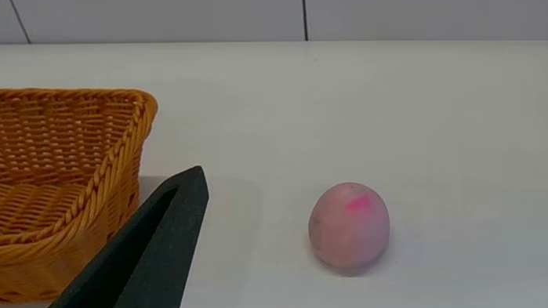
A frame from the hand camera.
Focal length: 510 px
What's the camera's distance to the spot at pixel column 240, row 34, in centimetres?

Approx. 72.4 cm

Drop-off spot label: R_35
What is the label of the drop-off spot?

The drop-off spot is labelled R_35.

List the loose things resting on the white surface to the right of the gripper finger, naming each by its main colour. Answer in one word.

Pink

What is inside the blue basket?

The basket is orange-brown, and it looks empty.

If I'm looking through this camera, how far away is the spot at pixel column 186, row 140, in centimetres?

Approx. 52.3 cm

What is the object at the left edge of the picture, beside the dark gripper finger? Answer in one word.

Basket

Depth estimate for the peach at column 348, row 226, please. Report lengths in centimetres.

Approx. 32.0 cm

I'd like the distance from the camera to the spot at pixel column 280, row 37. Report lengths in centimetres.

Approx. 71.5 cm

